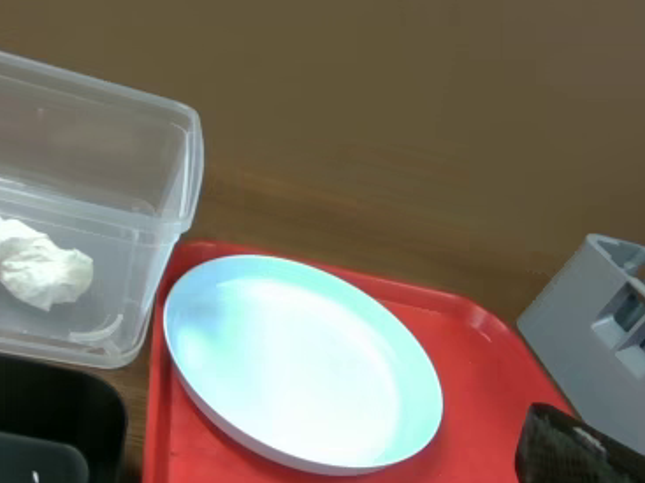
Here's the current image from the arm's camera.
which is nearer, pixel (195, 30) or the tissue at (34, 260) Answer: tissue at (34, 260)
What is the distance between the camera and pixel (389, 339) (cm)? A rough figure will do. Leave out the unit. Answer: 42
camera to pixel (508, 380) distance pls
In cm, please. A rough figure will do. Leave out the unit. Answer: 46
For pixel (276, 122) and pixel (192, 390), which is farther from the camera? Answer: pixel (276, 122)
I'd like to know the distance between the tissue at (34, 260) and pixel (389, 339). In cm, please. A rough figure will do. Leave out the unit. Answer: 25
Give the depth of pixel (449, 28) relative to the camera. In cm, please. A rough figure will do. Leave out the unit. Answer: 57
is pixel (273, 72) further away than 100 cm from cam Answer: no
